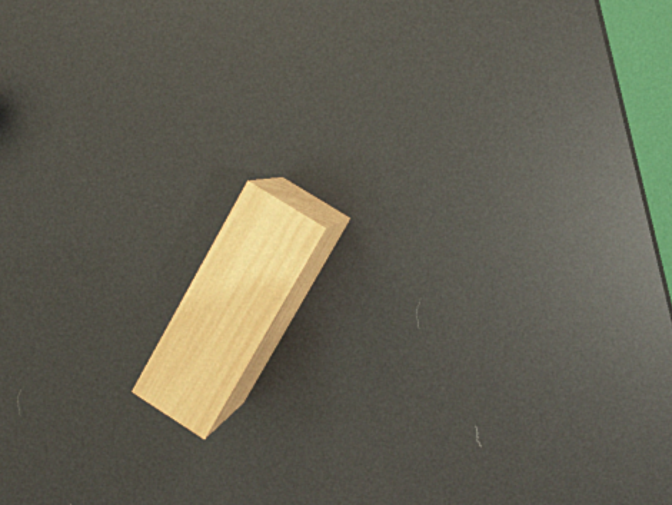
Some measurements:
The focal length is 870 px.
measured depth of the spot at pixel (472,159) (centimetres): 34.2
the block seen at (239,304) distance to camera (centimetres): 31.5
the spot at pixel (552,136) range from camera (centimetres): 33.5
